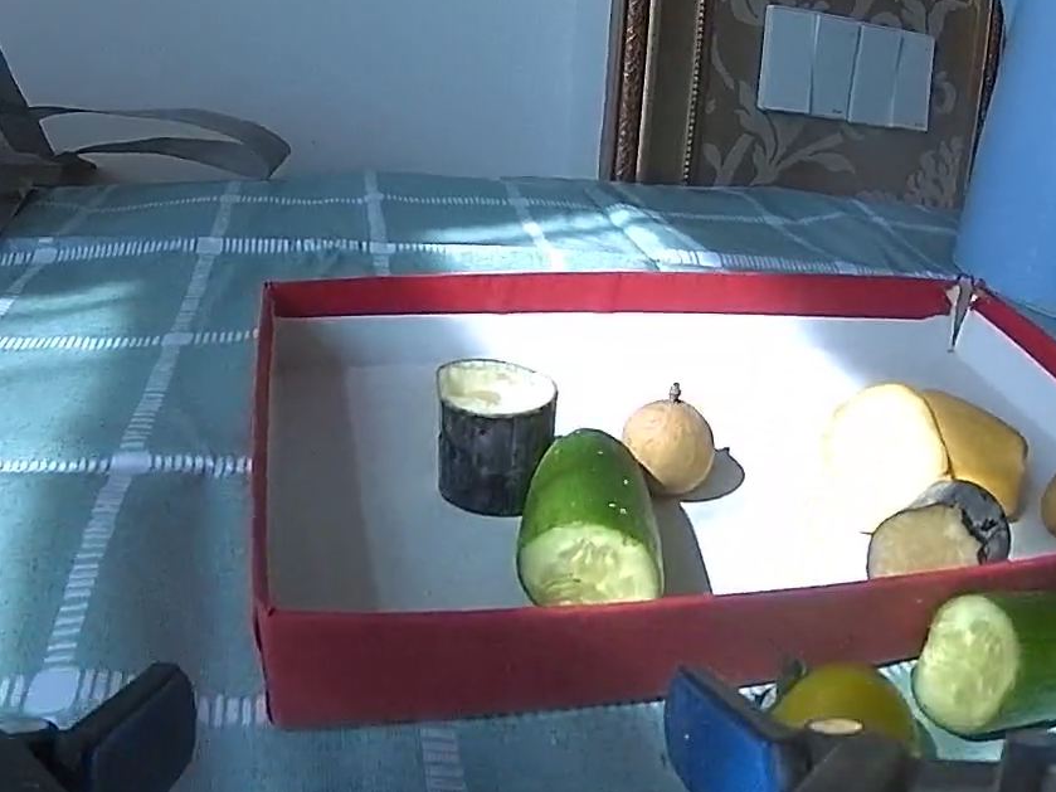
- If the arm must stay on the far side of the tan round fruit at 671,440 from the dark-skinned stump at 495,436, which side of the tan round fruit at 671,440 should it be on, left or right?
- right
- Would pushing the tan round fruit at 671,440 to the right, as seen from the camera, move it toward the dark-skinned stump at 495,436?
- no
